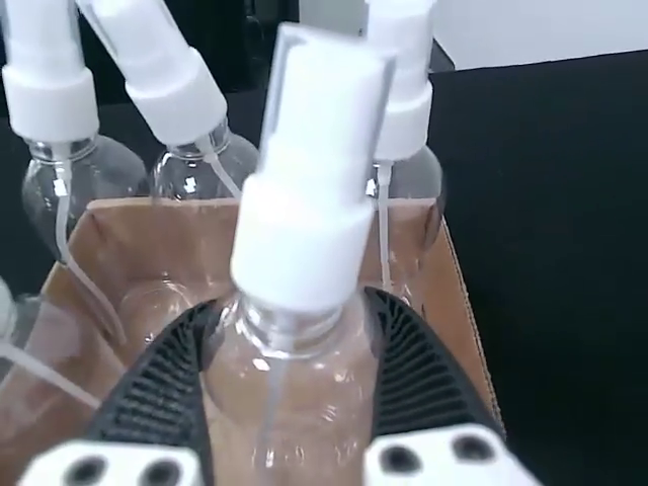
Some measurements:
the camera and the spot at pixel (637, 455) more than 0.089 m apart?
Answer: yes
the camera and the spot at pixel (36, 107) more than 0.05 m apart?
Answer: yes
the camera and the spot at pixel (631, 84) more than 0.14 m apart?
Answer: yes
